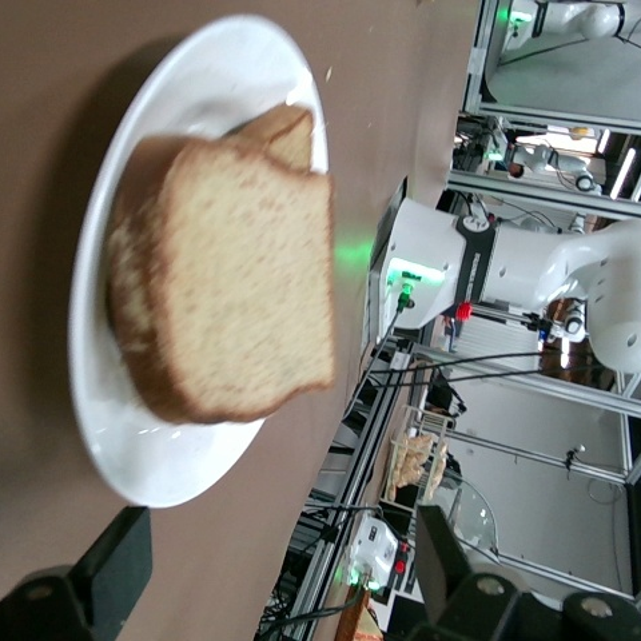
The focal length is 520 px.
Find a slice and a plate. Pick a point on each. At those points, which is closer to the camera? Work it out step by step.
Slice: at (222, 239), depth ≈ 18.1 cm
Plate: at (239, 67), depth ≈ 21.4 cm
Comparison: 18.1 < 21.4
Closer: slice
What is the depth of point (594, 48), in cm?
212.2
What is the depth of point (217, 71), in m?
0.201
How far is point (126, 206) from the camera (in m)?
0.155
